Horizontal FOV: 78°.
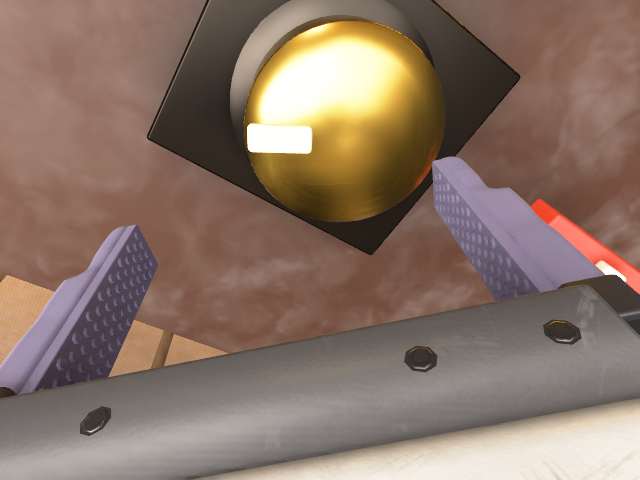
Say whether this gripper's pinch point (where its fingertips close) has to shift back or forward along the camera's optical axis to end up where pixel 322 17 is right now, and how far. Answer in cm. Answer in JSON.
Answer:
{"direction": "forward", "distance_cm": 2.7}

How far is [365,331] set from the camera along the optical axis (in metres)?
0.065

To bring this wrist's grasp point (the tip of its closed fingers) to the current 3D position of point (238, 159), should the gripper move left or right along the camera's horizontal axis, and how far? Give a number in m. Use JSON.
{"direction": "left", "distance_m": 0.035}

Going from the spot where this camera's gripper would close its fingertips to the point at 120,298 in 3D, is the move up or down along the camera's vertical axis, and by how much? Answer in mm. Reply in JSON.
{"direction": "down", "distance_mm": 28}

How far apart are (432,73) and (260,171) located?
86 mm

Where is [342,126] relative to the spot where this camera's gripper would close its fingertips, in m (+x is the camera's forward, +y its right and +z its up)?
(0.019, 0.022, 0.039)

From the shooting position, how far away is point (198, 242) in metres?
0.317

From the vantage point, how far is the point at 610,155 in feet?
1.010

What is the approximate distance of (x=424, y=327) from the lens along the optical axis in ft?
0.209

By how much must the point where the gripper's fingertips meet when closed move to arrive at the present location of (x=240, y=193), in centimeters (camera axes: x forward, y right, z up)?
(14.6, -4.7, 2.5)

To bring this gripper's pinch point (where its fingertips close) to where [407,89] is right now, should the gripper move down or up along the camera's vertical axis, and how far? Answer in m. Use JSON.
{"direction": "up", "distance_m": 0.053}

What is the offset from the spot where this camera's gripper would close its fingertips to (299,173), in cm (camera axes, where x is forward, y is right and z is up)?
(2.9, 0.3, 2.1)

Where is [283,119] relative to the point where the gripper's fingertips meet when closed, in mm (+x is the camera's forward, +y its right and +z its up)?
(15, -3, 41)

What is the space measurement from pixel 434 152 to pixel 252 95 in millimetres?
87

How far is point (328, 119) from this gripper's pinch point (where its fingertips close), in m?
0.048

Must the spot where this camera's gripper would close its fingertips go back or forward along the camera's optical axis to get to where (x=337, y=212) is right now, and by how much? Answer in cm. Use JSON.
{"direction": "forward", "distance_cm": 4.2}

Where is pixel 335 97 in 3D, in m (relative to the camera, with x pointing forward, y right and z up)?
(0.164, 0.006, 0.059)

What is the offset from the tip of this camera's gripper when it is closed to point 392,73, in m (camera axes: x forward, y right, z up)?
(0.009, 0.041, 0.058)

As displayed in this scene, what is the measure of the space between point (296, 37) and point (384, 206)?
0.282ft

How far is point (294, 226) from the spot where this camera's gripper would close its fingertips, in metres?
0.165
